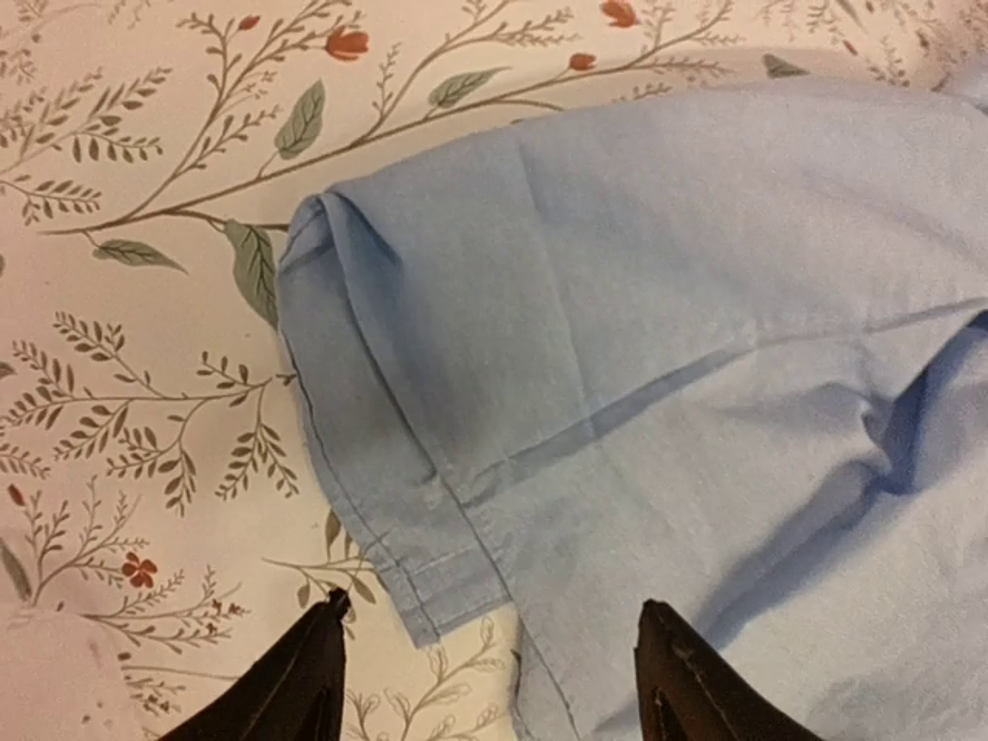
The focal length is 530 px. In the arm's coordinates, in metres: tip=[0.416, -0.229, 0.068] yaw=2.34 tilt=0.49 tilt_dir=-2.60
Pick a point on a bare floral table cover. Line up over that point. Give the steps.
Bare floral table cover: at (170, 130)
Spot straight below the gripper: (466, 533)
Offset right in the image ≈ -0.108 m
Offset up in the image ≈ 0.137 m
Image right, in the arm's axes = (cos(yaw), sin(yaw)) = (cos(2.34), sin(2.34)) = (-0.696, 0.718)
Image up, in the arm's axes = (-sin(yaw), cos(yaw)) = (-0.718, -0.696)
Move = offset right × image right + offset up × image up = -0.108 × (-0.696, 0.718) + 0.137 × (-0.718, -0.696) = (-0.023, -0.173) m
Target = tip + move = (0.416, -0.229) + (-0.023, -0.173) = (0.393, -0.402) m
Length of the move = √((-0.023)² + (-0.173)²) = 0.175 m
Lined up already (within 0.02 m)? 0.175 ≥ 0.02, so no
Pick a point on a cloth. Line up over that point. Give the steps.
Cloth: at (609, 348)
Spot straight below the gripper: (466, 533)
Offset right in the image ≈ 0.046 m
Offset up in the image ≈ 0.059 m
Image right, in the arm's axes = (cos(yaw), sin(yaw)) = (cos(2.34), sin(2.34)) = (-0.696, 0.718)
Image up, in the arm's axes = (-sin(yaw), cos(yaw)) = (-0.718, -0.696)
Move = offset right × image right + offset up × image up = 0.046 × (-0.696, 0.718) + 0.059 × (-0.718, -0.696) = (-0.074, -0.008) m
Target = tip + move = (0.416, -0.229) + (-0.074, -0.008) = (0.342, -0.237) m
Length of the move = √((-0.074)² + (-0.008)²) = 0.074 m
Lined up already (within 0.02 m)? 0.074 ≥ 0.02, so no
